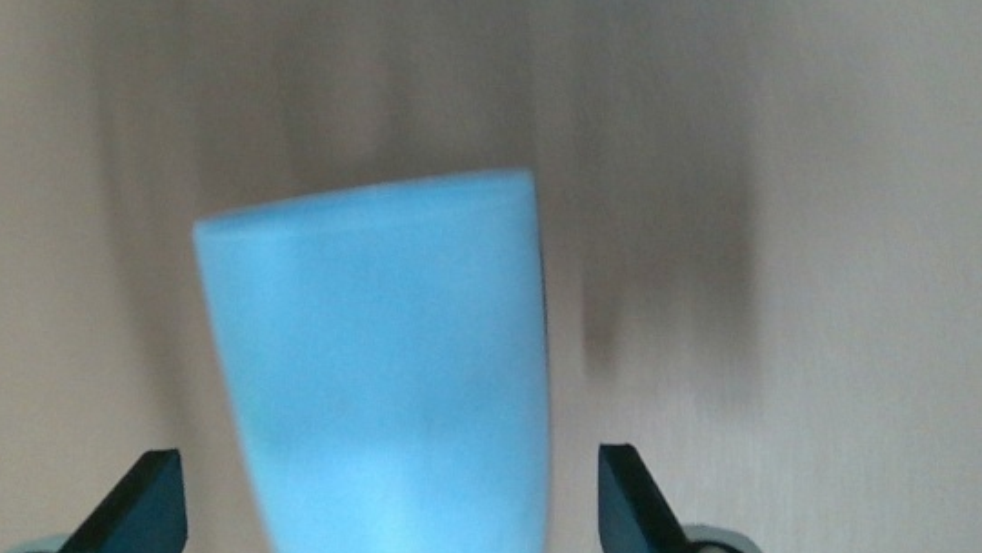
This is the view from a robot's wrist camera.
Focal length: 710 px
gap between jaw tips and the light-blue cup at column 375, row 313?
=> about 3.9 centimeters
